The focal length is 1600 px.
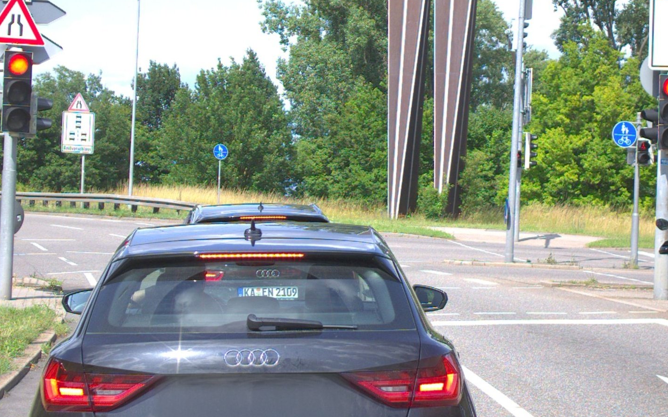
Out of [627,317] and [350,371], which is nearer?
[350,371]

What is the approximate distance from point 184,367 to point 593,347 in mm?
10869

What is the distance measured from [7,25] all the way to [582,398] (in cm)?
1239

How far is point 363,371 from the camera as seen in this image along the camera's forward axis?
19.2 feet

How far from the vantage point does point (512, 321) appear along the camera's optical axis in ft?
62.4

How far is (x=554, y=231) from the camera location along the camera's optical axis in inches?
2171

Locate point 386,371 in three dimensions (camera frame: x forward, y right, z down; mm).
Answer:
(5842, 191, 593)

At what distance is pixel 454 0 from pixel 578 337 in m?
48.1

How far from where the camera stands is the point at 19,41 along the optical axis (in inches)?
869

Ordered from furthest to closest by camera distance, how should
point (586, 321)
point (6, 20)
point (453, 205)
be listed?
point (453, 205), point (6, 20), point (586, 321)

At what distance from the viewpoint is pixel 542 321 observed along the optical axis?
19113 millimetres

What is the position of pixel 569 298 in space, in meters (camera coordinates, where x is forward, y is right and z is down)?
(23.59, 3.46, 1.31)

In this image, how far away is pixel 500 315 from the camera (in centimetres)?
1977

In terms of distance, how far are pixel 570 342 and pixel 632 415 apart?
205 inches

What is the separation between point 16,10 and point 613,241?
30.7 meters

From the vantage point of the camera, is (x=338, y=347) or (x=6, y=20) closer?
(x=338, y=347)

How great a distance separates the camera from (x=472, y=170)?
64.1 metres

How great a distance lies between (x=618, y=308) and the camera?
21.3 metres

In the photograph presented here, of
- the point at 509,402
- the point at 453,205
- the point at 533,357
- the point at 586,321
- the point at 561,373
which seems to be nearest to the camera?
the point at 509,402

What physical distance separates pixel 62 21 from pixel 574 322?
27.6ft

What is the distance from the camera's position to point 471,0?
63999mm

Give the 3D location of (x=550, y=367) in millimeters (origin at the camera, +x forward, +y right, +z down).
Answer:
(14175, 1912, 1401)
